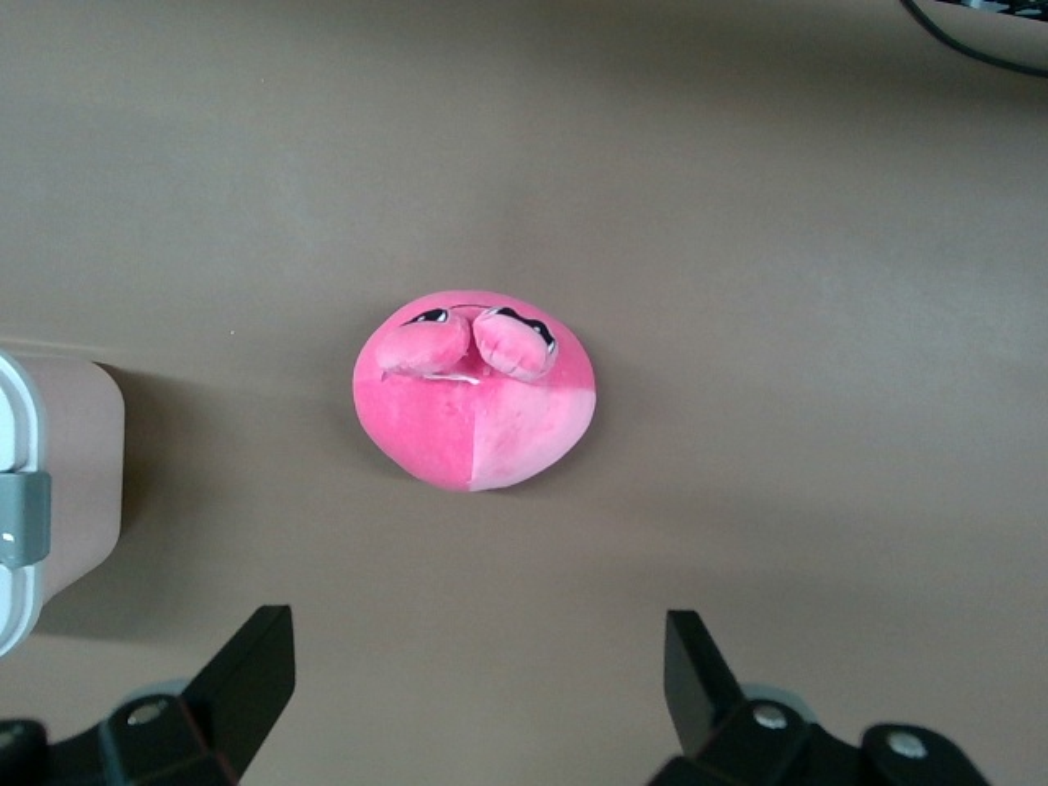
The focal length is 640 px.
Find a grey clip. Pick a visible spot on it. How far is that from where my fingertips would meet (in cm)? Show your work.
Where the fingertips would meet: at (486, 626), depth ~ 16.4 cm
Grey clip: at (23, 490), depth ~ 40.7 cm
Forward = object depth - fingertip depth = 40.7 - 16.4 = 24.3 cm
Right of the fingertips ~ -31.7 cm
Down from the fingertips ~ 0.2 cm
Straight-line distance = sqrt(forward**2 + right**2 + down**2) = sqrt(24.3**2 + (-31.7)**2 + 0.2**2) = 39.9 cm
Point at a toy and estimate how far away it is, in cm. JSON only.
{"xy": [475, 393], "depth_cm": 43.0}
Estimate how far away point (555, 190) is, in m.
0.552
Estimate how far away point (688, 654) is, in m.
0.127
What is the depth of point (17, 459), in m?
0.411
